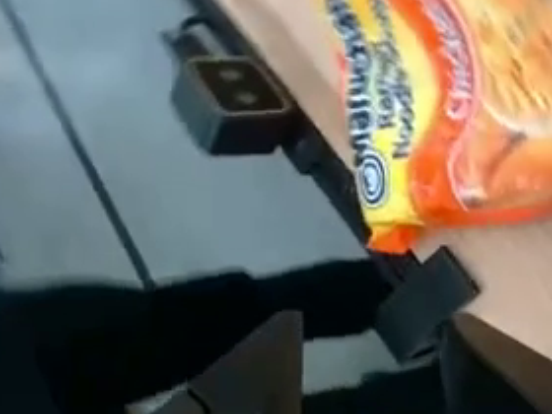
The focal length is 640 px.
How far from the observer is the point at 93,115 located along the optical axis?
7.897 ft

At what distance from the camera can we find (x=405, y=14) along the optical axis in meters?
0.23

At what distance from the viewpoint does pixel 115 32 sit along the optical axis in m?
2.22

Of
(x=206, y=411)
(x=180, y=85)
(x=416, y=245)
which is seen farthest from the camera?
(x=180, y=85)

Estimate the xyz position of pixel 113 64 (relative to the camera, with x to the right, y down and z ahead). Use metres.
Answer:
(-0.558, -0.491, 2.257)

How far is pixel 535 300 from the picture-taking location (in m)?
0.24

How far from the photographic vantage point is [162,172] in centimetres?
207.8

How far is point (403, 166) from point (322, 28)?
0.10 metres

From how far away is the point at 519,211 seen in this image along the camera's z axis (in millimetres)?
228

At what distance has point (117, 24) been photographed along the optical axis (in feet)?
7.28

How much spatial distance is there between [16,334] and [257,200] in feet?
3.69

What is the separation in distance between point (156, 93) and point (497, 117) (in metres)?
1.93

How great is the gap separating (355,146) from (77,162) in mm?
2422

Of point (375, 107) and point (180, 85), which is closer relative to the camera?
point (375, 107)

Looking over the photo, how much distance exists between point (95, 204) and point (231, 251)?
2.758 feet

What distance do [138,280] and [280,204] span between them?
0.82 m

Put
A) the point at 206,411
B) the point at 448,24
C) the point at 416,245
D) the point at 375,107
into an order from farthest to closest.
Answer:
the point at 416,245 > the point at 375,107 > the point at 448,24 > the point at 206,411

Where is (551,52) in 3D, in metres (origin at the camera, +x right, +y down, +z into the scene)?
(0.088, -0.049, 0.200)

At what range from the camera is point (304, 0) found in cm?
32.2

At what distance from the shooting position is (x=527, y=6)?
0.20 metres

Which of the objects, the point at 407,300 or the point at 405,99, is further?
the point at 407,300

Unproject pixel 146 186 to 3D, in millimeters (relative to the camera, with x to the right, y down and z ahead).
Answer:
(-426, -67, 2160)

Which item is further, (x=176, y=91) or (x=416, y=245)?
(x=176, y=91)
